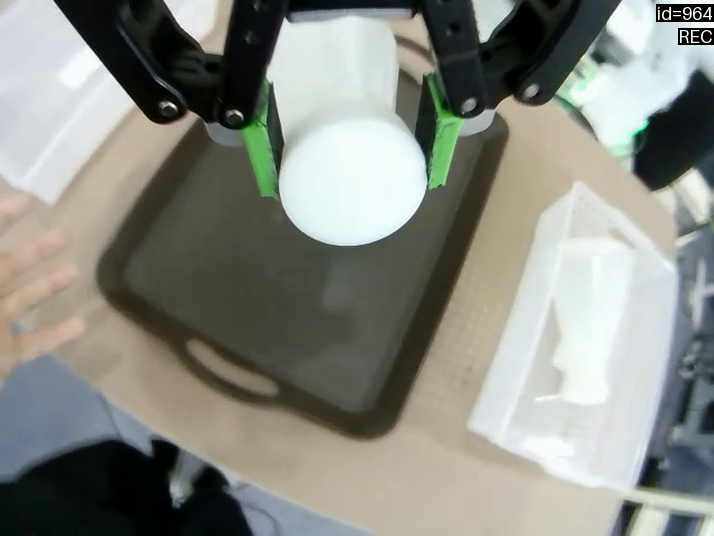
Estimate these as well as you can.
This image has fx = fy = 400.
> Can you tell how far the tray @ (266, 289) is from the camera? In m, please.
I'd say 0.344 m.
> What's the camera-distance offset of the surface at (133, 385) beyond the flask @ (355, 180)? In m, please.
It's 0.161 m deeper.
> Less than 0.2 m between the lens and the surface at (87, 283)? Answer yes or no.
No.
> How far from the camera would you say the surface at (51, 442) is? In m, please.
0.862 m or so.
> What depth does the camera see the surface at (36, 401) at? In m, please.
I'd say 0.879 m.
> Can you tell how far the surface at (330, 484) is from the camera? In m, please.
That's 0.317 m.
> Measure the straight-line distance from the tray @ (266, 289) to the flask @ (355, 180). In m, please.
Roughly 0.231 m.
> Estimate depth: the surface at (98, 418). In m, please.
0.929 m from the camera.
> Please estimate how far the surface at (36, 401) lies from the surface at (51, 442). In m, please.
Approximately 0.131 m.
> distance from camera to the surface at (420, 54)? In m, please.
It's about 0.433 m away.
